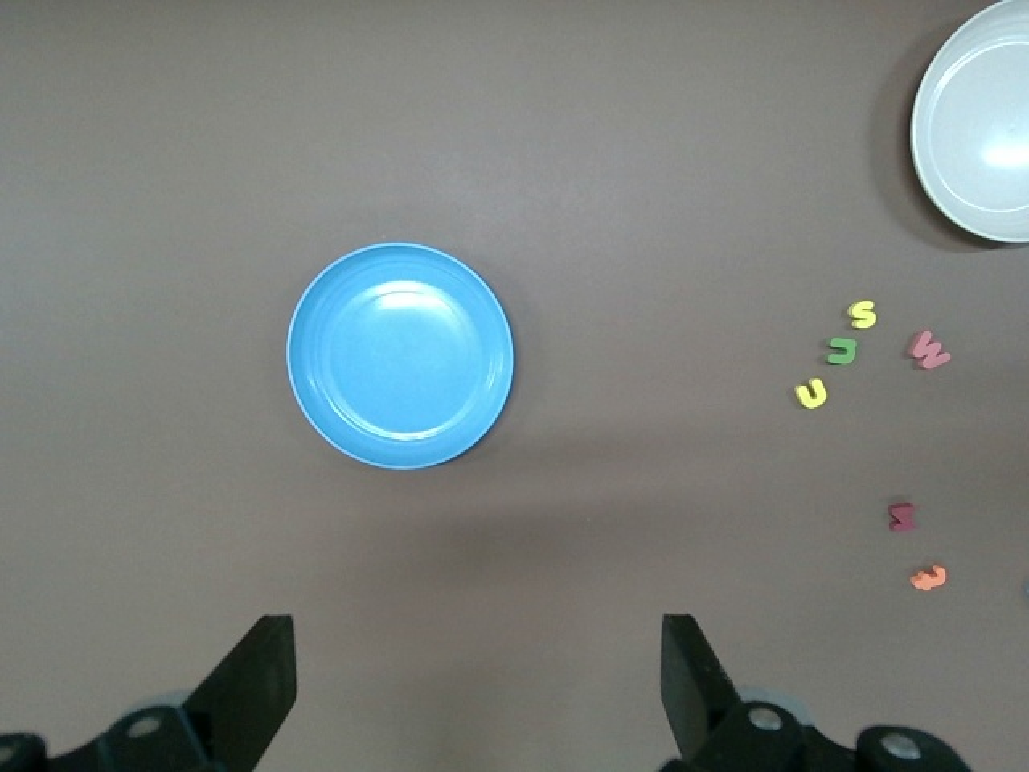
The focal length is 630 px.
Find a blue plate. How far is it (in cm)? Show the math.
Position in the image: (397, 346)
Endpoints: (319, 275), (480, 436)
Size in pixels = sqrt((480 - 319)**2 + (436 - 275)**2) = 228 px
Actual size ~ 19.9 cm
Distance = focal length * actual size / size in pixels = 630 * 19.9 / 228 = 55.0 cm
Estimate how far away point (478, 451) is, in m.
0.578
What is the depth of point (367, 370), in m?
0.562
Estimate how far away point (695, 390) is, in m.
0.571
